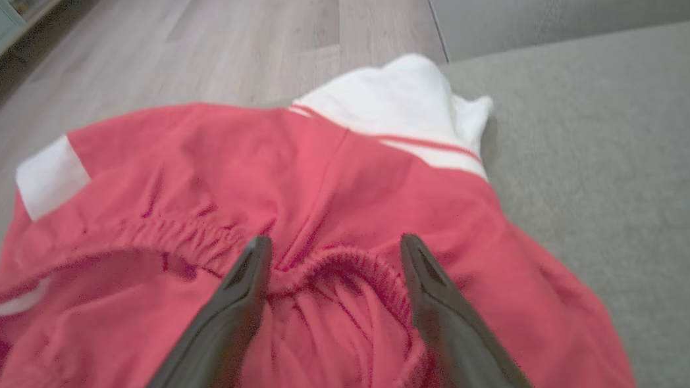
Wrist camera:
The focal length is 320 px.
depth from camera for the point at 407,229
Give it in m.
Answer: It's about 0.113 meters away.
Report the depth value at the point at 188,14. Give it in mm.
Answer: Close to 1460 millimeters.
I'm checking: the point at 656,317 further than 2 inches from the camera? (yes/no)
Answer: Yes.
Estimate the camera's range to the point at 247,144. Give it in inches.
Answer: Approximately 5.7 inches.
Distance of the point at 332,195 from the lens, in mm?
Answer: The camera is 118 millimeters from the point at 332,195.
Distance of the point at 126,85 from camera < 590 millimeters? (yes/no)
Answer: No.
